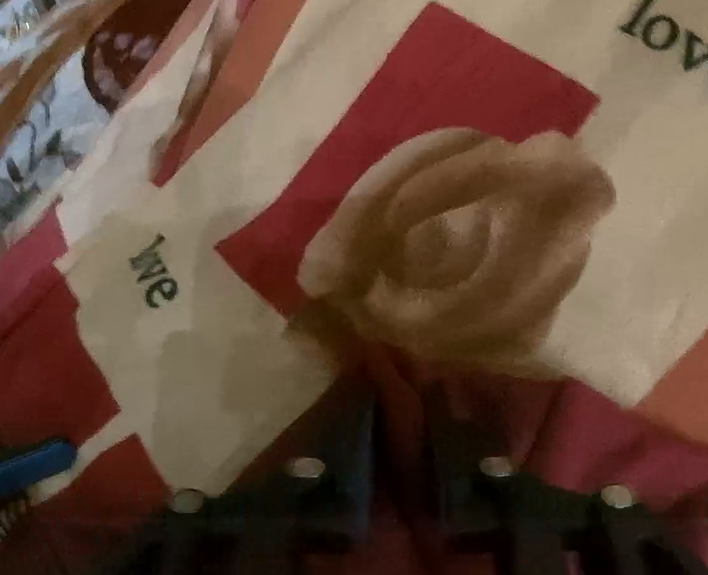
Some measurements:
**Question:** Depth estimate for the spot at pixel column 65, row 391, please. No need to be exact. Spell it out.
**Answer:** fifteen centimetres

**Question:** What depth would a depth sensor at the camera report for the spot at pixel column 367, row 206? No need to be exact. Spell it out.
**Answer:** sixteen centimetres

**Question:** Work out how far the spot at pixel column 523, row 153 is from the camera's viewpoint. No need to be exact. Spell it out.
**Answer:** thirteen centimetres

